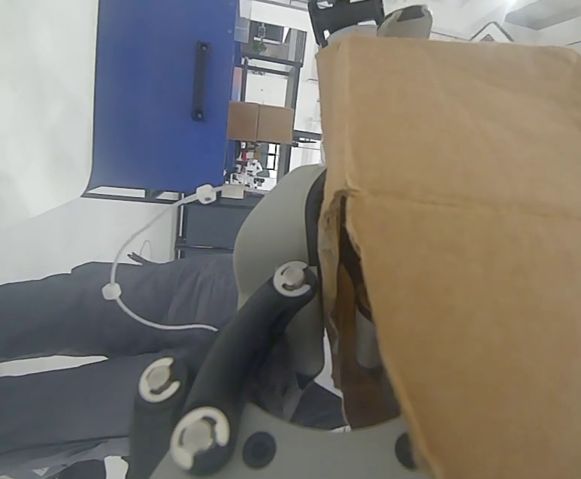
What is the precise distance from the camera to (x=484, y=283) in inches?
2.63

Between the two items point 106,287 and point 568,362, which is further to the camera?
point 106,287

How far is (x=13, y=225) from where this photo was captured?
0.40 meters

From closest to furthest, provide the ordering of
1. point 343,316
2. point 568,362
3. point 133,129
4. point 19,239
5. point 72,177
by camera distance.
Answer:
point 568,362 → point 343,316 → point 72,177 → point 133,129 → point 19,239

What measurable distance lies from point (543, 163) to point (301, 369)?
0.08 m

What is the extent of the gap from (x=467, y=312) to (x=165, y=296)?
2.932ft

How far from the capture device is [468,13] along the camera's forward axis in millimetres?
5405

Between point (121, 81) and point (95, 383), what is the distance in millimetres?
611

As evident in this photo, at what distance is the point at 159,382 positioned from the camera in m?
0.08

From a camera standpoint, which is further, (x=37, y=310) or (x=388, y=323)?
(x=37, y=310)

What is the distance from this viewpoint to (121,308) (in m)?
0.88

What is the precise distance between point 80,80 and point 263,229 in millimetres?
526

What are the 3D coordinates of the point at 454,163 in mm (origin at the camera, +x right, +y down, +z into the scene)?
(38, -18, 79)

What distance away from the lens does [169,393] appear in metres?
0.08

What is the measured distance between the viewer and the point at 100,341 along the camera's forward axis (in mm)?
894

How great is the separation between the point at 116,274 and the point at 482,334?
38.30 inches

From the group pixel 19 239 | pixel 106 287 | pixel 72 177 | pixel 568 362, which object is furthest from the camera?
pixel 19 239

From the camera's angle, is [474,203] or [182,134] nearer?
[474,203]

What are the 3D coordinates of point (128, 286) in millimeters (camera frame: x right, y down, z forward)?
(-376, 108, 902)

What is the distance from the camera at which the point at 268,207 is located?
0.11 m

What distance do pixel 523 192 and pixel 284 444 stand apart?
2.82 inches

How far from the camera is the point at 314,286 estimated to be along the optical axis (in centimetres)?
8.9

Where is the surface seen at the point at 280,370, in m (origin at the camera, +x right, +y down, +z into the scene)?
(-0.002, 0.031, 0.090)
